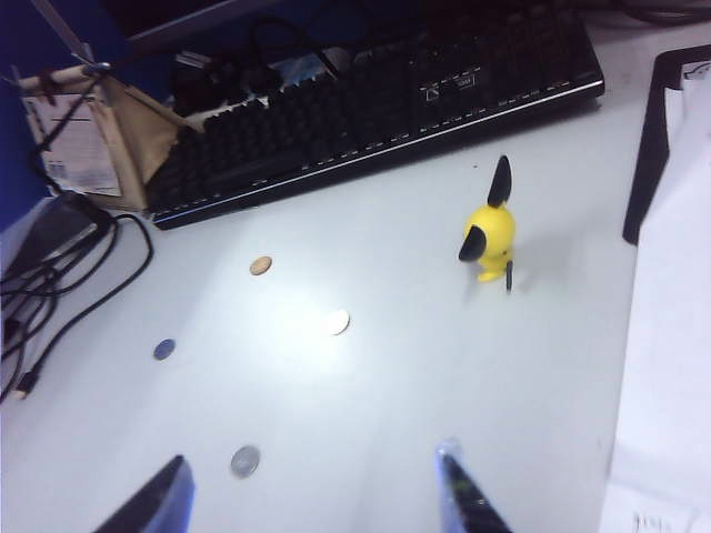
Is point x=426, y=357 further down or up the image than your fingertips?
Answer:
up
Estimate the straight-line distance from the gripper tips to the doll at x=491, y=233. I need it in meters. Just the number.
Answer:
0.217
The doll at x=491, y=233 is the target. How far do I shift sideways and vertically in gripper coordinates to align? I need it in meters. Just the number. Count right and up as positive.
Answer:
(0.079, -0.054)
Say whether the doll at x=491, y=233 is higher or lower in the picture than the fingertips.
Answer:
higher
